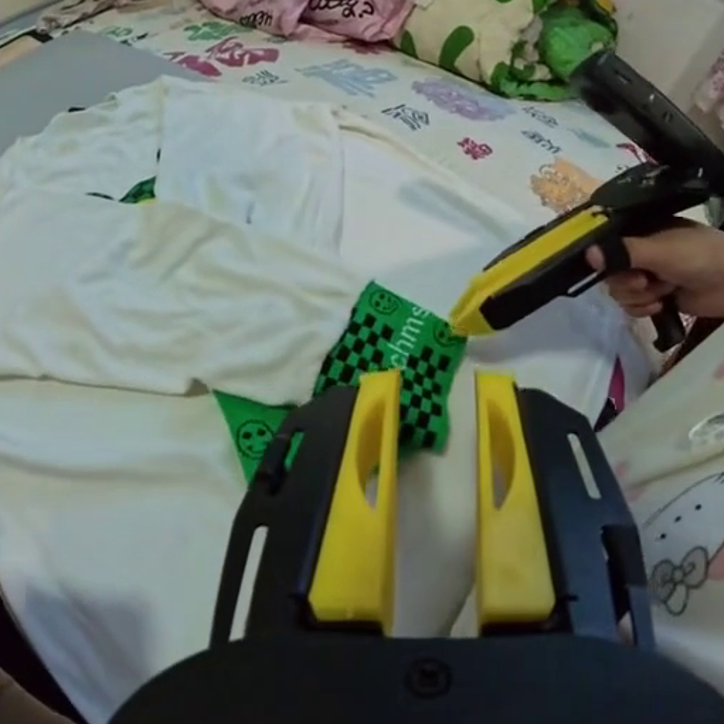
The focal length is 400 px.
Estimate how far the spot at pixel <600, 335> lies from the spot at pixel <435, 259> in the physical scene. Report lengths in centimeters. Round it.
20 cm.
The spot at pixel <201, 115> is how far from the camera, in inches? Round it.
20 in.
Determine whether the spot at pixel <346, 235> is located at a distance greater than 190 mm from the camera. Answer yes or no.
Yes.
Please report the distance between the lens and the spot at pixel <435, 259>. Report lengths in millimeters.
413 mm.
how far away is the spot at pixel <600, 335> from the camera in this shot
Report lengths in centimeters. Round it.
39 cm.
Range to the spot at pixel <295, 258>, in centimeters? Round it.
38 cm.
